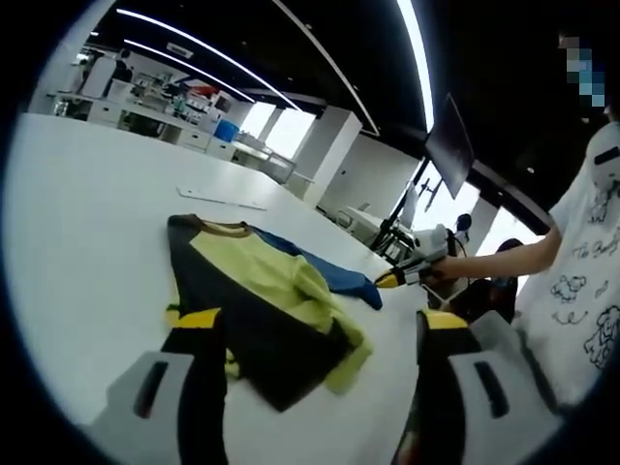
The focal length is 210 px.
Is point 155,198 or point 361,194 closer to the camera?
point 155,198

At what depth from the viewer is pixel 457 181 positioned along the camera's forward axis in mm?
1050

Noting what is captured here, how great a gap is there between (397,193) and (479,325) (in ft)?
16.669

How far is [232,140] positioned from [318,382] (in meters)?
2.930

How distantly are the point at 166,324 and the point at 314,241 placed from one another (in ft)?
1.603

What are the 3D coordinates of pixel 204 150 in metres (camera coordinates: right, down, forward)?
(-1.354, -0.900, 2.034)

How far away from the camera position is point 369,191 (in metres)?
5.210

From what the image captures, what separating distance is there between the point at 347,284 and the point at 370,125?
5.260 metres

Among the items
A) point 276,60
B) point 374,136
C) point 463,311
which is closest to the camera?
point 463,311

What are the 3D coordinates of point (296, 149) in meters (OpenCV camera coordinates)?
(-0.624, -2.183, 5.510)

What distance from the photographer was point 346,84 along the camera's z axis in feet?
10.220

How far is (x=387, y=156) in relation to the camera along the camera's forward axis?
509.2cm

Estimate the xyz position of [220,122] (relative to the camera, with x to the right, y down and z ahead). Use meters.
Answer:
(-1.376, -1.452, 2.347)

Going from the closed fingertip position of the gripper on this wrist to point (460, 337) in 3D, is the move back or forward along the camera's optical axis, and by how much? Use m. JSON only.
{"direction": "back", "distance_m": 0.058}

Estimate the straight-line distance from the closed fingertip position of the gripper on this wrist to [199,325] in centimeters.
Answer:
7.2

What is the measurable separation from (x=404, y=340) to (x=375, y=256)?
0.537m

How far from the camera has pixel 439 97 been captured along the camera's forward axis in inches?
85.72

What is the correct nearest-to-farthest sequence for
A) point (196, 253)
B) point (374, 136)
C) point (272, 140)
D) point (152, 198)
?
point (196, 253), point (152, 198), point (374, 136), point (272, 140)

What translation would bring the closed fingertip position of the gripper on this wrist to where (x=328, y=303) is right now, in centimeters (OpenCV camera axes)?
(1.7, 6.0, 15.3)

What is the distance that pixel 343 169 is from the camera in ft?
18.121

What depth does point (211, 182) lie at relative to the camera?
575 millimetres

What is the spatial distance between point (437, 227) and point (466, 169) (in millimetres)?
1034

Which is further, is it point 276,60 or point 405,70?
point 276,60

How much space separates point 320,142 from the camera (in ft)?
15.088

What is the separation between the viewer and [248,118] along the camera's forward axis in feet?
20.573

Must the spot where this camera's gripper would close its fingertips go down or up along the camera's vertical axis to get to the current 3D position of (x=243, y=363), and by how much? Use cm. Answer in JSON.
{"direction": "down", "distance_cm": 7.4}

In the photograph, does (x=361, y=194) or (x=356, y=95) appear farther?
(x=361, y=194)
